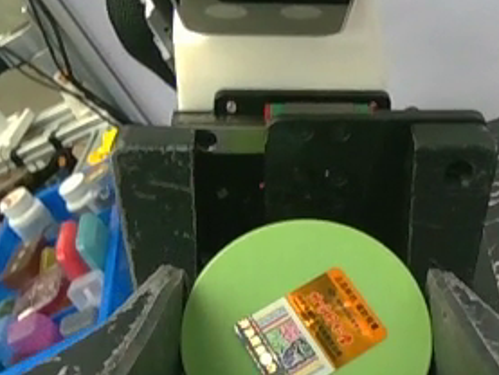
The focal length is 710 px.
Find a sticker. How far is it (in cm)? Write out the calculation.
Position in the image: (323, 325)
Opposite edges: (255, 365), (365, 299)
Apparent size = √((365 − 255)² + (365 − 299)²) = 128 px
Real size ≈ 2.4 cm
Distance from the camera = focal length × real size / apparent size = 710 × 2.4 / 128 = 13.3 cm
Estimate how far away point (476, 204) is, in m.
0.189
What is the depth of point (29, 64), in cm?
67.5
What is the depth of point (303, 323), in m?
0.132
